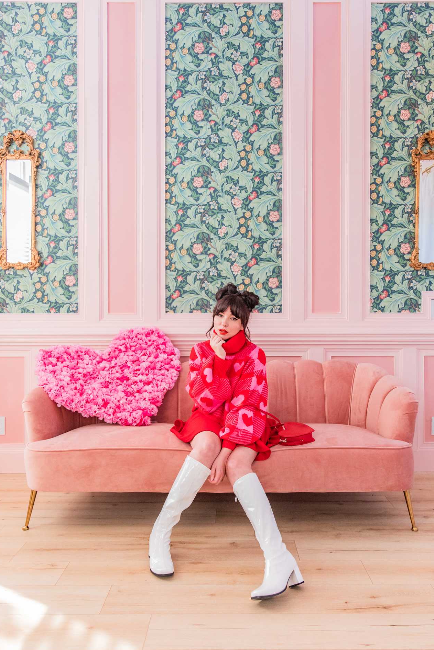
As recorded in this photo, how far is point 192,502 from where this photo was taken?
2.35m

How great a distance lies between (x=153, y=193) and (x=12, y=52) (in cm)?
131

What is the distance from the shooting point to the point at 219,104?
2815 millimetres

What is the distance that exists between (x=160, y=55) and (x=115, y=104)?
425 mm

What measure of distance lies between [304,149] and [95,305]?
1.71 meters

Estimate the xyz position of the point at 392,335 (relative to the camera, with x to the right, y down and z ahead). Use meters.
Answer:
(1.16, 0.07, 2.79)

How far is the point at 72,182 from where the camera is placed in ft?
9.34

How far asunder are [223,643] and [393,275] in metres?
2.33

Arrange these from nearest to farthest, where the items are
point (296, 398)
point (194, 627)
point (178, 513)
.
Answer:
point (194, 627), point (178, 513), point (296, 398)

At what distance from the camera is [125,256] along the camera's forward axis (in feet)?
9.38

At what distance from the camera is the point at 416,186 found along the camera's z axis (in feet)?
9.21

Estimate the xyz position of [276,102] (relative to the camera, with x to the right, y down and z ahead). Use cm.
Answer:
(39, -145, 281)

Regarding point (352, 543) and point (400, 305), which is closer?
point (352, 543)

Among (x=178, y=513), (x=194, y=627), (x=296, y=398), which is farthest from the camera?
(x=296, y=398)

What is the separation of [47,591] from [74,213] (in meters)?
2.18

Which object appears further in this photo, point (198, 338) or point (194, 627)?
point (198, 338)

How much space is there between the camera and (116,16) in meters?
2.81

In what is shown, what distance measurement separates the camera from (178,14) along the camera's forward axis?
9.21 feet

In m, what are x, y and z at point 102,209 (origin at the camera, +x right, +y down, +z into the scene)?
(-0.76, -0.76, 2.84)

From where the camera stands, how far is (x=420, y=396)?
283cm

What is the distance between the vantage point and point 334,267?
2.84 m

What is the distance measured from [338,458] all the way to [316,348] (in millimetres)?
980
